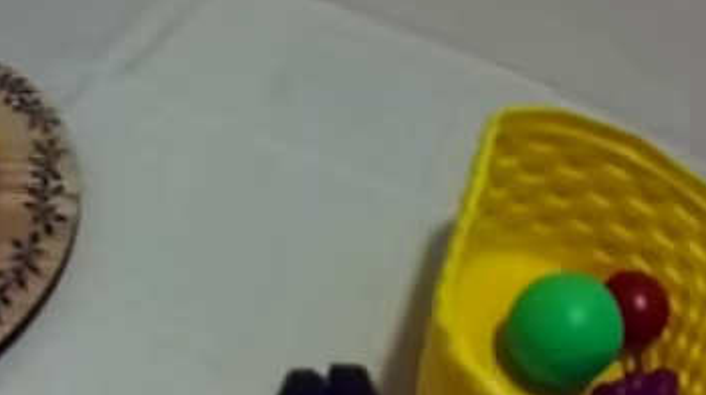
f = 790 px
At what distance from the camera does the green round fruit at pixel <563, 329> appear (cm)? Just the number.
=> 39.2
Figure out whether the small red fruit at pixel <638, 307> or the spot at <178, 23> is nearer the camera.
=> small red fruit at pixel <638, 307>
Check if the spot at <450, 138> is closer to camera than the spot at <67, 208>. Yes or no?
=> no
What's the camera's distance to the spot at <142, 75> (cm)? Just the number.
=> 51.9
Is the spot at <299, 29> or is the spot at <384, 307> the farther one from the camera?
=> spot at <299, 29>
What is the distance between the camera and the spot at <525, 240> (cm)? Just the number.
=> 47.3
